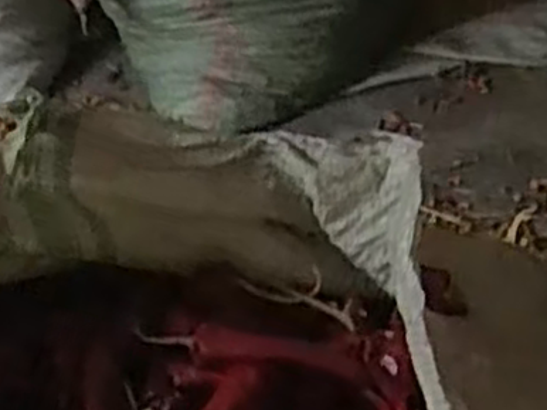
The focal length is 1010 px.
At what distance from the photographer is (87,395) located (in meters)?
0.464

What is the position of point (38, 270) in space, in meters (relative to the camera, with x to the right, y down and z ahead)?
(-0.122, 0.034, 0.521)

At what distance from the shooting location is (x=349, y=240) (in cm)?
55.4

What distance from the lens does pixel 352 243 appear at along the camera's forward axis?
553mm

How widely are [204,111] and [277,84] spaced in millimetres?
131

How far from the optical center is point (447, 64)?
184.1 cm

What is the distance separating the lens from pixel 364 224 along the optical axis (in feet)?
1.804

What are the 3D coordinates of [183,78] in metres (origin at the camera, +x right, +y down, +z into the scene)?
(-0.154, -0.215, 1.718)

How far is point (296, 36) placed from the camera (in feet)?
5.527

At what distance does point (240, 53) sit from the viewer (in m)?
1.688

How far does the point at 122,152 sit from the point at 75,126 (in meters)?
0.030

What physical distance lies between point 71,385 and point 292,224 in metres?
0.178

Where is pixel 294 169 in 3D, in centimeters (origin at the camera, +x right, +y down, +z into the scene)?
(1.1, -2.0, 56.3)

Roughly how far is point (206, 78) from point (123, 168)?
1150 mm

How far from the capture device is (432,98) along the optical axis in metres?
1.760

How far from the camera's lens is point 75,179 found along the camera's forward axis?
56.2cm

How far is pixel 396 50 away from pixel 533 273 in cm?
128.9
